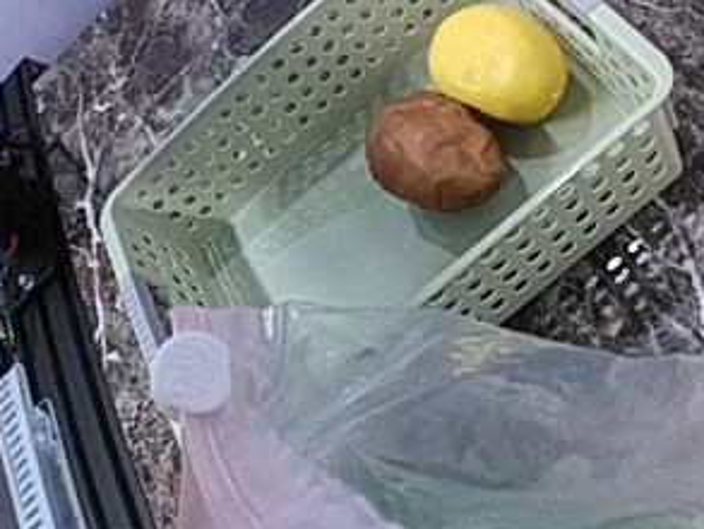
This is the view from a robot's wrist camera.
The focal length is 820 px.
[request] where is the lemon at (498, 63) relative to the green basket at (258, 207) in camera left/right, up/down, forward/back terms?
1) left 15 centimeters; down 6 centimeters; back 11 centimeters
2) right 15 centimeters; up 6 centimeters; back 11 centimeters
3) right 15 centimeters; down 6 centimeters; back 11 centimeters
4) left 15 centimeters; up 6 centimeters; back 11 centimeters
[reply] 2
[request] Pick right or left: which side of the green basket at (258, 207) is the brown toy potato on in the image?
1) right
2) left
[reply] 1
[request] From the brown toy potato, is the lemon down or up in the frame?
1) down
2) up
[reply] 2
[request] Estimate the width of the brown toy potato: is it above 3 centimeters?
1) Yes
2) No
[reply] 1
